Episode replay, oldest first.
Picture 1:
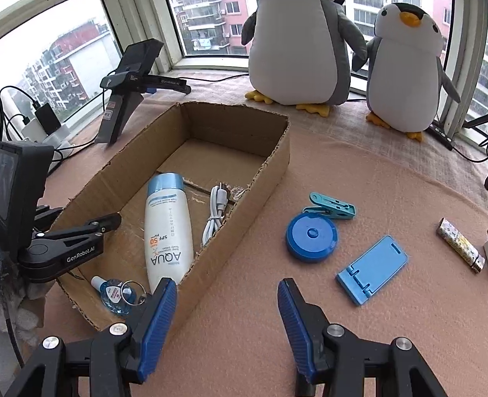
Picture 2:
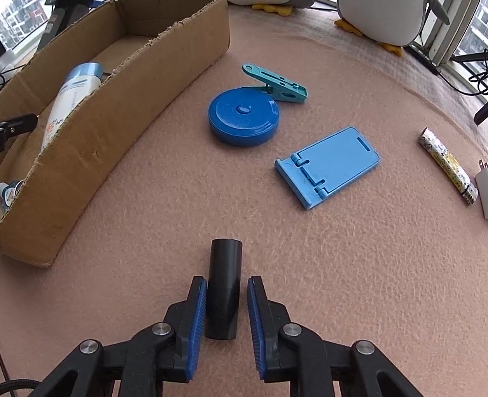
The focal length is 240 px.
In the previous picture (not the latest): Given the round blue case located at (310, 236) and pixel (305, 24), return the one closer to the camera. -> Going with the round blue case located at (310, 236).
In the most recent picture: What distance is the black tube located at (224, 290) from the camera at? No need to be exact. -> Looks like 11 cm.
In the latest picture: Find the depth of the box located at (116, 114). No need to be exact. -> 13 cm or so.
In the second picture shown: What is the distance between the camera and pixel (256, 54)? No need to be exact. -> Close to 21 cm.
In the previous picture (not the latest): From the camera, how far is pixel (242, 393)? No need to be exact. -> Its depth is about 14 cm.
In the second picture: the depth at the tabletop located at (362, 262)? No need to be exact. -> The camera is 13 cm from the tabletop located at (362, 262).
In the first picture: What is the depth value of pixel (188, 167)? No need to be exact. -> Approximately 30 cm.
